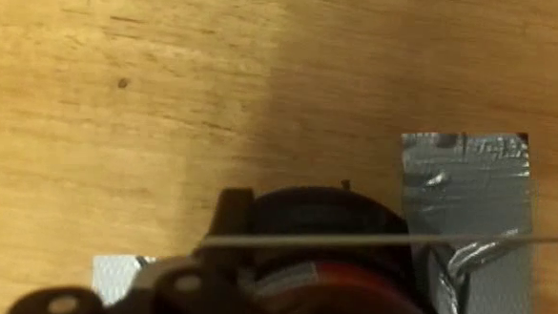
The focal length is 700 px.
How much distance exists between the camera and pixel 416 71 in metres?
0.264

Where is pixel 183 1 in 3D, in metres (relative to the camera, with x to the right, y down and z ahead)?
(-0.036, -0.059, 0.265)

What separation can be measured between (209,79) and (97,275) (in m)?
0.085

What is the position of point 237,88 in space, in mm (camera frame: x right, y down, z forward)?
(-15, -26, 266)

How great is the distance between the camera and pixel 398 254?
0.260 meters

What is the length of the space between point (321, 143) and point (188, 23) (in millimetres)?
68

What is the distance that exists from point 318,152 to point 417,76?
0.048m

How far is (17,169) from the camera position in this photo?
26.9cm

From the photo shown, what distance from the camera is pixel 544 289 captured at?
0.267 metres

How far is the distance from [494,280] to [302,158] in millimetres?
86

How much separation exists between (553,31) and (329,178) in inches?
4.06

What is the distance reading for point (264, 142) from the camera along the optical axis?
26.7 cm

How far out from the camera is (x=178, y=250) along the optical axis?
26.9 centimetres

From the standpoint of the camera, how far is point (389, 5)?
10.35 inches

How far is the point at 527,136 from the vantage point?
10.40 inches

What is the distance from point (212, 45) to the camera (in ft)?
0.870

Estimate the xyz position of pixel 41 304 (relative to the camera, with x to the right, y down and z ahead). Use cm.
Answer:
(-3.6, 2.2, 10.9)

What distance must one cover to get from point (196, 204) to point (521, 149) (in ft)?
0.412
